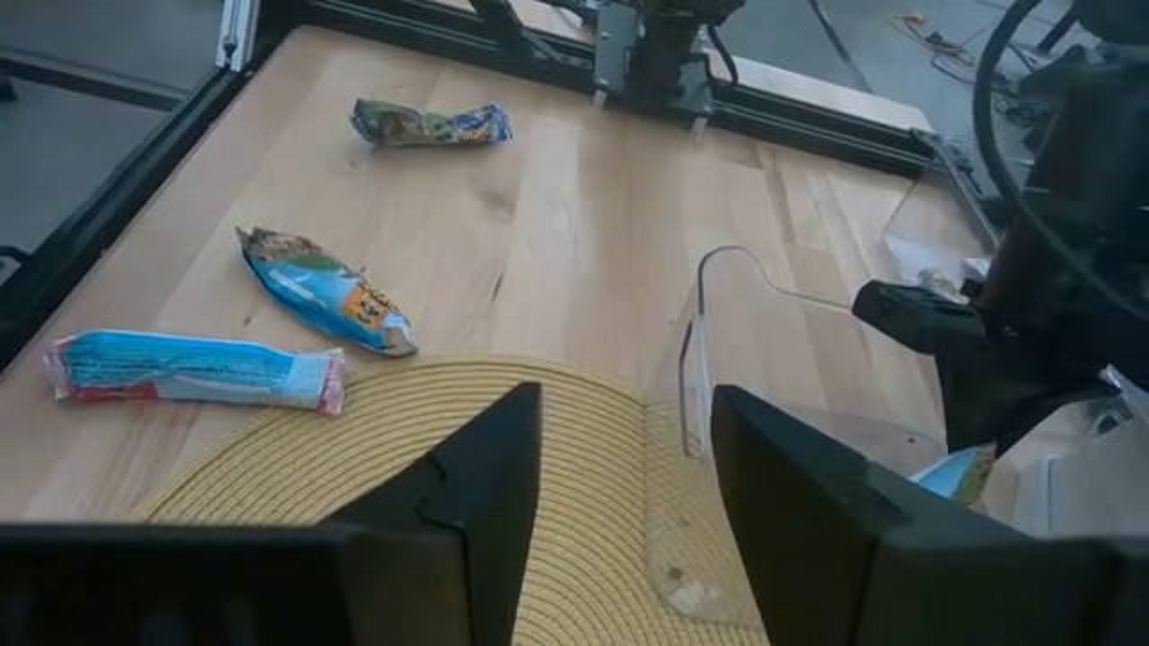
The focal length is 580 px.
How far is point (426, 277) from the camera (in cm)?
38.7
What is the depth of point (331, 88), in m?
0.497
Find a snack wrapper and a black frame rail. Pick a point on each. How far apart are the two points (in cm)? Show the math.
Snack wrapper: at (313, 284), depth ≈ 33.6 cm
Black frame rail: at (485, 38), depth ≈ 57.5 cm
Difference across the image ≈ 26.8 cm
Depth difference = 57.5 - 33.6 = 23.9 cm
Total distance = sqrt(difference across the image^2 + depth difference^2) = sqrt(26.8^2 + 23.9^2) = 35.9 cm
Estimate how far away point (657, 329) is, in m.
0.409
